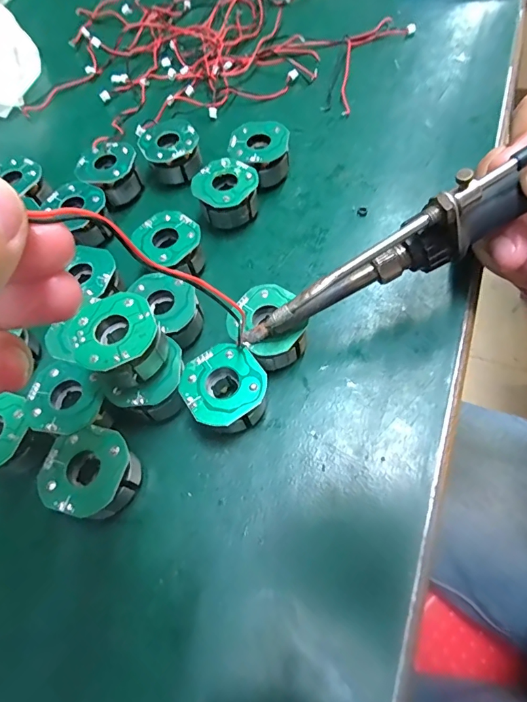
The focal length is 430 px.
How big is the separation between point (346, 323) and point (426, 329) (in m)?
0.033

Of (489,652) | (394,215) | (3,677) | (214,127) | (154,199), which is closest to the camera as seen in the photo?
(3,677)

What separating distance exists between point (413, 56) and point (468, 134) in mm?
88

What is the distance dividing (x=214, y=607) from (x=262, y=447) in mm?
56

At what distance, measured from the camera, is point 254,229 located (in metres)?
0.218

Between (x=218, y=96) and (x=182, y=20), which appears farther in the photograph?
(x=182, y=20)

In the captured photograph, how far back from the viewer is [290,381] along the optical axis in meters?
0.176

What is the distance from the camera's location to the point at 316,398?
6.86 inches

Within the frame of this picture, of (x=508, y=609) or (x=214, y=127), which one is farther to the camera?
(x=508, y=609)

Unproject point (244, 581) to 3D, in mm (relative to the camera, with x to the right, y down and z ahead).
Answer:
(-7, 79, 146)

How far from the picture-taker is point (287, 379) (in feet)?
0.579

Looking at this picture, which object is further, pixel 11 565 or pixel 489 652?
pixel 489 652

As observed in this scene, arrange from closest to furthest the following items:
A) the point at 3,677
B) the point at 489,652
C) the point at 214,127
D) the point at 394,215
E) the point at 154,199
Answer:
the point at 3,677
the point at 394,215
the point at 154,199
the point at 214,127
the point at 489,652

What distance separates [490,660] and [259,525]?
347 millimetres

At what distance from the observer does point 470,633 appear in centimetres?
36.8

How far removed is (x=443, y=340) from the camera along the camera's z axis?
178mm

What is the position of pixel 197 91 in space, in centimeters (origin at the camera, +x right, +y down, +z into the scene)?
(-4.3, -17.0, 27.9)

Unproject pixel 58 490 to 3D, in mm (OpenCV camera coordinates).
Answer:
(-71, 48, 146)

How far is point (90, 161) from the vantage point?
0.739 ft

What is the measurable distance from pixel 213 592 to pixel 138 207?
19.4 cm

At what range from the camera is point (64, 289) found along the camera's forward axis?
0.090 metres

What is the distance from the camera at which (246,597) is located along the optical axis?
144mm

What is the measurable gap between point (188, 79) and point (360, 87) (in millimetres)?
111
